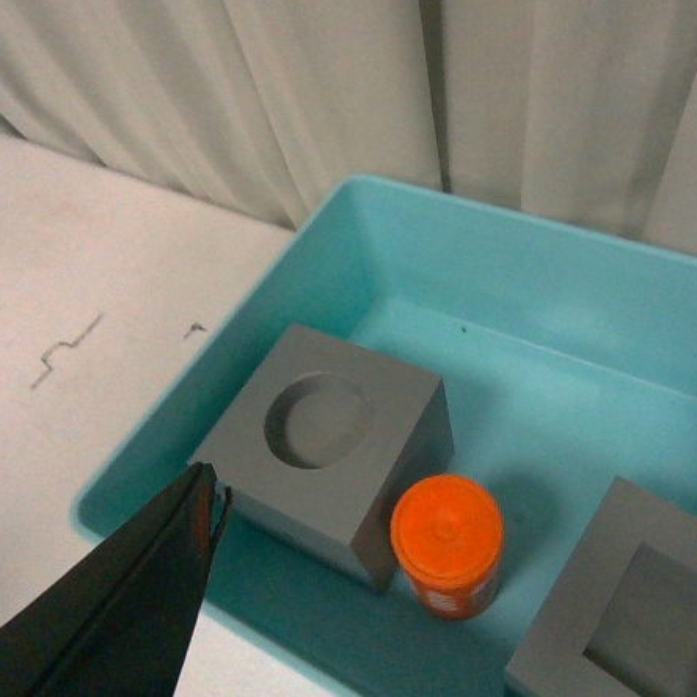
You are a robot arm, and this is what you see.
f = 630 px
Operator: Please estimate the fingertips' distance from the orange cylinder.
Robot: It's 6.5 inches.
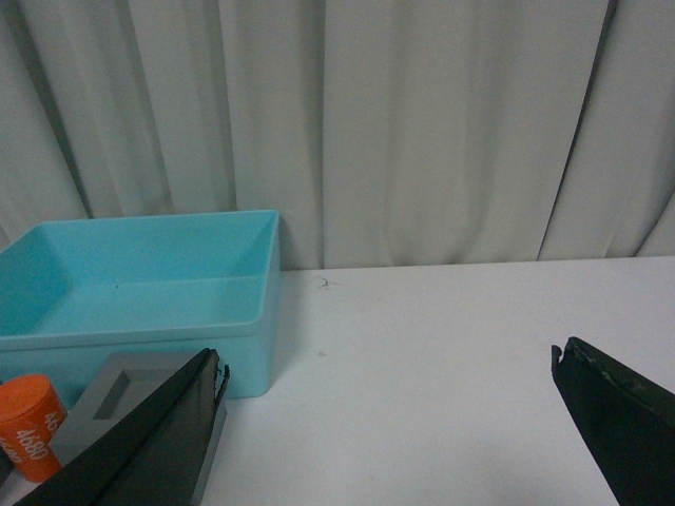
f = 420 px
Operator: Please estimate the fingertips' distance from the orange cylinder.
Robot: It's 13.2 inches.
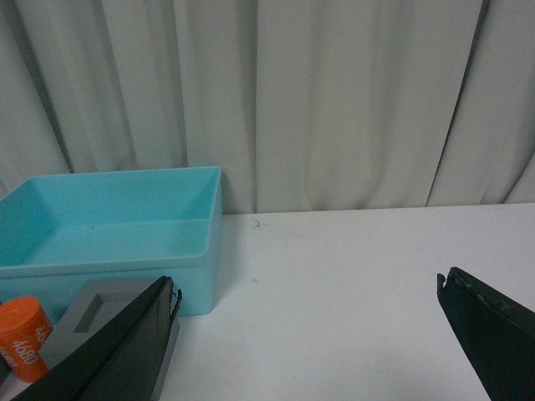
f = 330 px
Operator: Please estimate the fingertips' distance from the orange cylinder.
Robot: It's 13.2 inches.
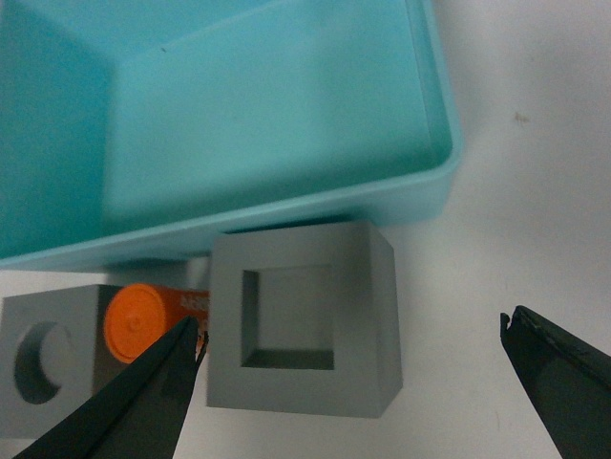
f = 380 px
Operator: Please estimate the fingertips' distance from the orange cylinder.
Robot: It's 6.3 inches.
